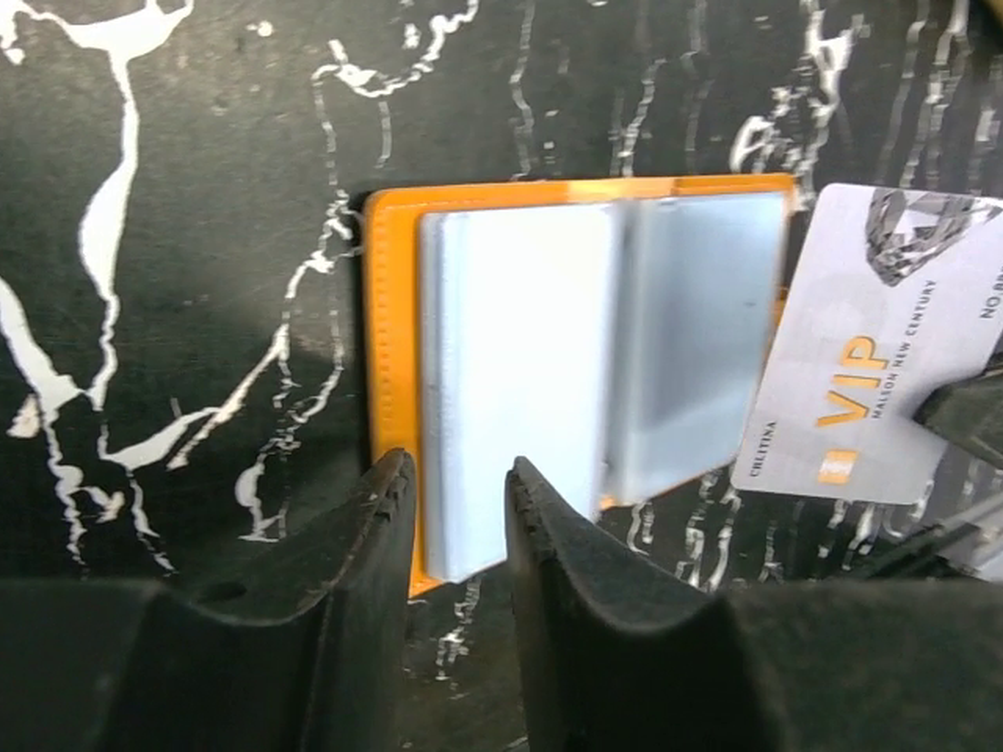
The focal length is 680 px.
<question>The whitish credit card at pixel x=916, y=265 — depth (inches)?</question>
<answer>6.2</answer>
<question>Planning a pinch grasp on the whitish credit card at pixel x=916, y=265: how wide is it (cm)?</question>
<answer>5.3</answer>
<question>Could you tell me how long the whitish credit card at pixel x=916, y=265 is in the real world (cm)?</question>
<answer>8.4</answer>
